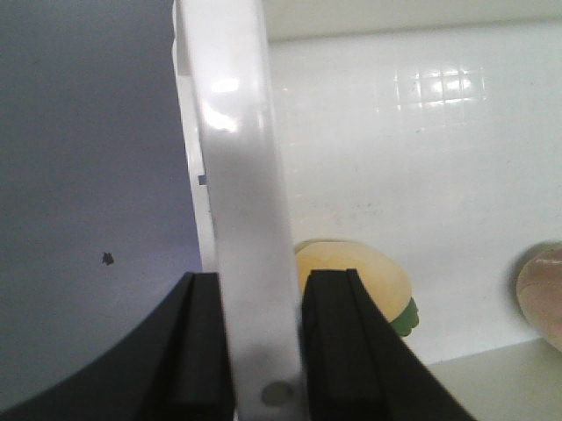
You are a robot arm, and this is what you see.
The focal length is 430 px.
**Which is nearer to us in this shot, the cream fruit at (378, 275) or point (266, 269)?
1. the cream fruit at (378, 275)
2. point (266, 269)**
2.

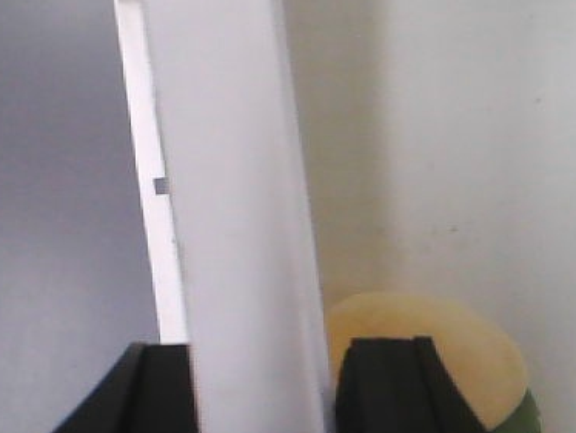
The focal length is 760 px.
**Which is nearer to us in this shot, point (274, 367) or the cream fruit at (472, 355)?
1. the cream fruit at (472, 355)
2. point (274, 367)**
2.

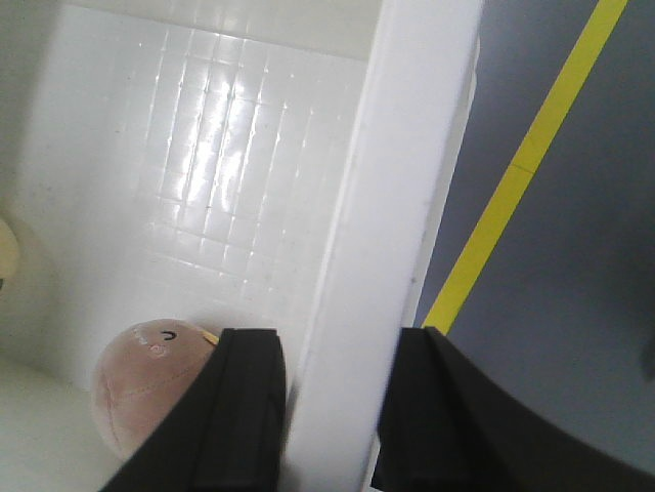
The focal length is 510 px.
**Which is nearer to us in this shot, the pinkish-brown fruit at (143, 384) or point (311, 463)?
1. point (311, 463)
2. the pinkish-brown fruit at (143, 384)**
1.

